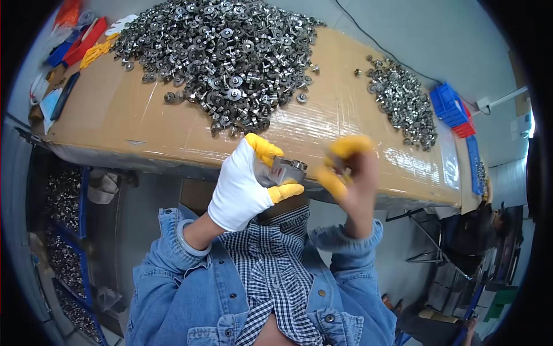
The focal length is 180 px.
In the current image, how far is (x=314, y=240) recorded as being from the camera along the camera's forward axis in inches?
13.52

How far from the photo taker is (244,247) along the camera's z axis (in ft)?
1.17

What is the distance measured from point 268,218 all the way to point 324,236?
19.8 cm

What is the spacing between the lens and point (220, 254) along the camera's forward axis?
30.3 cm

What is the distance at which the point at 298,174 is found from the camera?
22.6 centimetres

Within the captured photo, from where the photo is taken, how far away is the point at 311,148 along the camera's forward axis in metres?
0.31

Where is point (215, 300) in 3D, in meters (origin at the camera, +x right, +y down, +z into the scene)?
(-0.075, 0.171, 0.196)

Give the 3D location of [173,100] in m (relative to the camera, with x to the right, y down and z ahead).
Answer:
(-0.172, -0.138, 0.264)

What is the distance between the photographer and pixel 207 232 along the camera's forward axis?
0.753 feet

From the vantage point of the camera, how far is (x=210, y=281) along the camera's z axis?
23.0 centimetres

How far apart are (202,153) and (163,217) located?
0.14 meters

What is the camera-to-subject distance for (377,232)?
0.28 meters

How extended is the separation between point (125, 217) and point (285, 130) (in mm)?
1093

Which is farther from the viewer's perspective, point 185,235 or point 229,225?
point 185,235

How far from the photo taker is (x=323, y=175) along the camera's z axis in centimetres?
18.9

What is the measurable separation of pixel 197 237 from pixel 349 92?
423 mm

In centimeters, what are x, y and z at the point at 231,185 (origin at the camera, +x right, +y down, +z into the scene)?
(-4.5, 1.0, 20.7)

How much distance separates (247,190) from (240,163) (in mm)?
33

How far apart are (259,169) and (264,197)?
4.7cm
